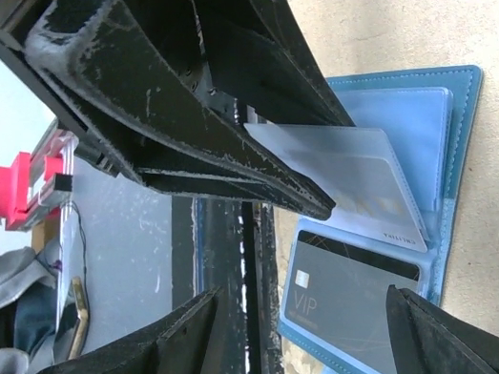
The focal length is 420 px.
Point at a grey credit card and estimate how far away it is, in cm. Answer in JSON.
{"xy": [343, 275], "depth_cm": 21.9}
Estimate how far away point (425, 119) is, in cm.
18.4
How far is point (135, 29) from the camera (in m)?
0.098
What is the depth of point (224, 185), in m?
0.174
